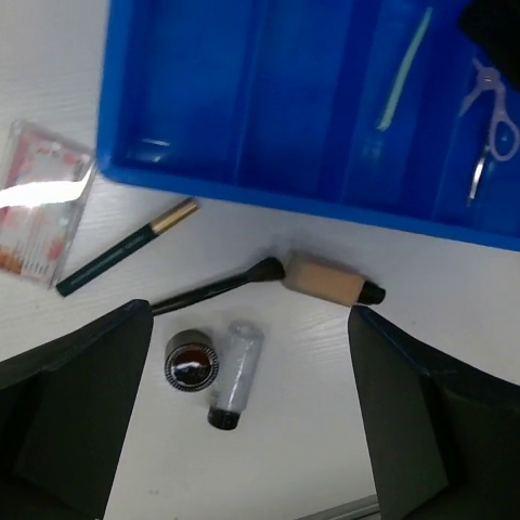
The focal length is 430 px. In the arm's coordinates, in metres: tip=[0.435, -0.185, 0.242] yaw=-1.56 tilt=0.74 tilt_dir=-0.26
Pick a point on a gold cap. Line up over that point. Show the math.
Gold cap: at (189, 206)
Going straight down, the gripper lands at: (195, 237)
Error right in the picture: about -0.006 m
Error up in the picture: about 0.027 m
Picture right, in the arm's axes = (cos(yaw), sin(yaw)) = (cos(-1.56), sin(-1.56)) = (0.011, -1.000)
Picture up, in the arm's axes = (-sin(yaw), cos(yaw)) = (1.000, 0.011)
Move = error right * picture right + error up * picture up = -0.006 * (0.011, -1.000) + 0.027 * (1.000, 0.011) = (0.027, 0.006) m
New position = tip + move = (0.435, -0.185) + (0.027, 0.006) = (0.462, -0.179) m
Distance to move = sqrt(0.027^2 + 0.006^2) = 0.028 m
Already lined up (within 0.02 m)? 0.028 >= 0.02, so no
